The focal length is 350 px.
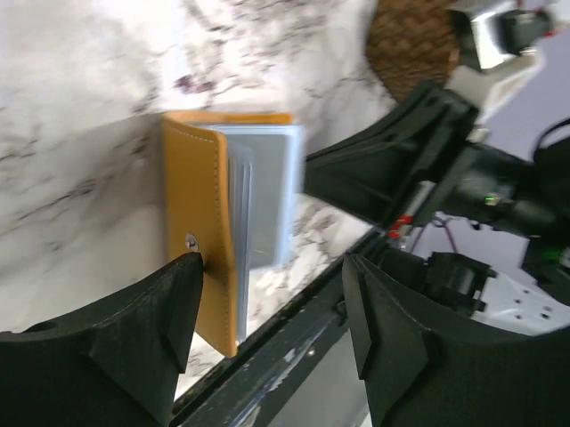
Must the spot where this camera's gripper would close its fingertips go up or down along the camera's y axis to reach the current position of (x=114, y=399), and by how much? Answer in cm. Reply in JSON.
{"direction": "down", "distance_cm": 2.0}

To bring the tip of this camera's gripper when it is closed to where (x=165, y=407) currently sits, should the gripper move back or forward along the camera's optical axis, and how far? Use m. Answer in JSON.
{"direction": "back", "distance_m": 0.045}

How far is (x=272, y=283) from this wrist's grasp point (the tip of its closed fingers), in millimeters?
162

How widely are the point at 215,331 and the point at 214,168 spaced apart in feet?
0.255

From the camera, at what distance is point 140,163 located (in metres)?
0.169

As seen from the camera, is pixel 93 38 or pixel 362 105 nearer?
pixel 93 38

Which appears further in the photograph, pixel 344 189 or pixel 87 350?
pixel 344 189

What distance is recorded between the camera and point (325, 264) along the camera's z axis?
391mm

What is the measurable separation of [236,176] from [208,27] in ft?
0.299

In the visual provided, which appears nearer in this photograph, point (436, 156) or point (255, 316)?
point (436, 156)

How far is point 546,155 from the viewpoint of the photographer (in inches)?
8.88

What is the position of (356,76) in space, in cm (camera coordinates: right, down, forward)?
(6.3, -12.9, 31.7)

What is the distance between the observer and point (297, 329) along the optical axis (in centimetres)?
37.8

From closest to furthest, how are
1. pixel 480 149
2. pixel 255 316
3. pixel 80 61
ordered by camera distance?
pixel 80 61, pixel 480 149, pixel 255 316

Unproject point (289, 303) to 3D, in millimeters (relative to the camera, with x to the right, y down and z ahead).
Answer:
(1, 86, 350)

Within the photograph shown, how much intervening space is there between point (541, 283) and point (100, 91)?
0.324 metres

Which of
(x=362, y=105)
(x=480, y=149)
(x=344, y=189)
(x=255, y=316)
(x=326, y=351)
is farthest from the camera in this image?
(x=326, y=351)

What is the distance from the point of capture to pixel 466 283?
0.433 meters

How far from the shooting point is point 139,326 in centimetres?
8.6

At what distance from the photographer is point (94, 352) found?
0.066 meters

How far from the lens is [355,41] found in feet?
0.975

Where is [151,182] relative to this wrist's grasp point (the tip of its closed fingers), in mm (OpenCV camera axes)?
(-63, -37, 28)

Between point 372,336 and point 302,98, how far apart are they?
0.659 feet

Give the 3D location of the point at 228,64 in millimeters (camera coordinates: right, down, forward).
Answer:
(-33, -86, 194)

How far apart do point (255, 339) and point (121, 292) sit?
0.249 metres

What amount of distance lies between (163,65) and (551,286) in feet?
1.008

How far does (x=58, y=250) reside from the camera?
0.149 metres
